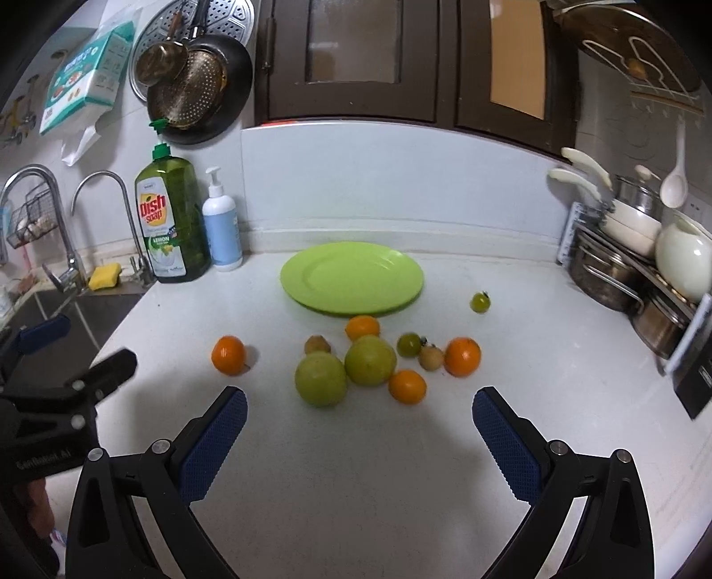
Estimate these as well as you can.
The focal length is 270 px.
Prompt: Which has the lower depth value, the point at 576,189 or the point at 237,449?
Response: The point at 237,449.

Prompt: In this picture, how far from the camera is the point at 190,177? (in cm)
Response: 35.2 cm.

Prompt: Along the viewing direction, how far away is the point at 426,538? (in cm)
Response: 14.2 cm.

